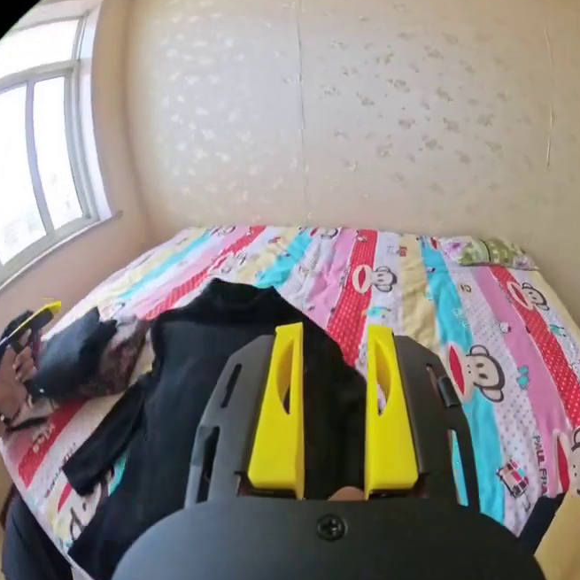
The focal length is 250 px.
From where the picture was taken, the surface at <223, 194> is about 5.7 ft away.
From the viewpoint of this photo, the surface at <491, 157> is 3.4 ft away.
The depth of the surface at <522, 250> is 3.6 ft.
The distance of the surface at <522, 250> from the surface at <343, 151> is about 4.1 ft.
From the camera's viewpoint, the closer of the surface at <189, 193> and the surface at <343, 151> is the surface at <343, 151>.
